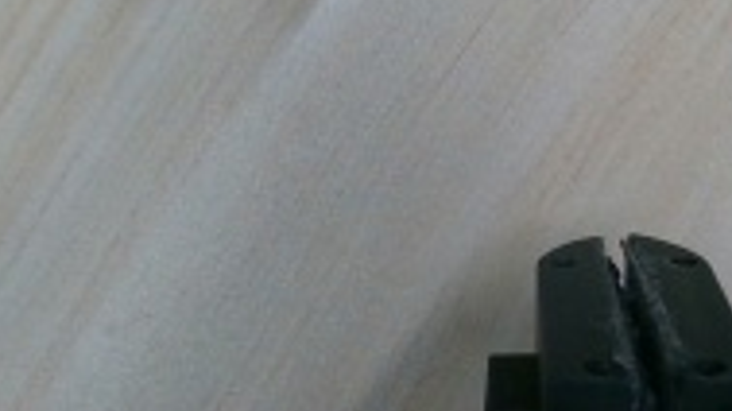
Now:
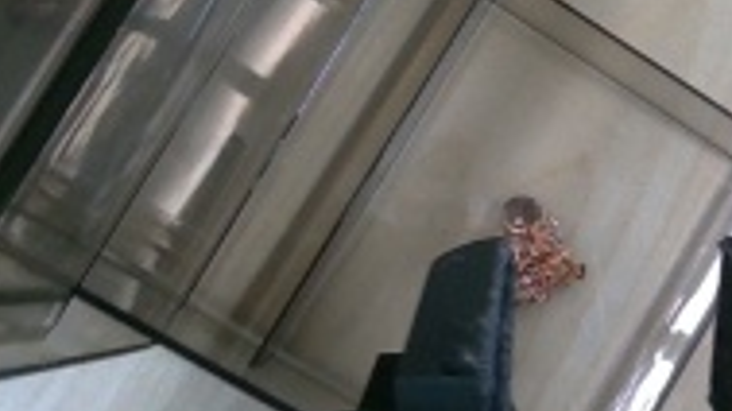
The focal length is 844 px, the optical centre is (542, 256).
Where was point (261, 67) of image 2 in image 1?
out of view
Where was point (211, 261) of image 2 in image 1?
out of view
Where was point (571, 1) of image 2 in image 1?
out of view
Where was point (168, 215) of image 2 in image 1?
out of view
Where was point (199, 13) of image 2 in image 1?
out of view
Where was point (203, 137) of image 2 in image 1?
out of view
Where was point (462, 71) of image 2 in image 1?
out of view
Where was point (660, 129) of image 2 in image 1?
out of view
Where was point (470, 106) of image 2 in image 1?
out of view
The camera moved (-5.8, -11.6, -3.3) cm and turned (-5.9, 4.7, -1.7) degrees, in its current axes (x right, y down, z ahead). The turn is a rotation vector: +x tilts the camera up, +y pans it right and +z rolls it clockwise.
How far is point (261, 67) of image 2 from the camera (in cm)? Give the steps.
In image 1: out of view, so can't triangulate
Depth: about 14.6 cm
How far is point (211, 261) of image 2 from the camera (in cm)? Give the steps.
In image 1: out of view, so can't triangulate
Depth: about 14.5 cm
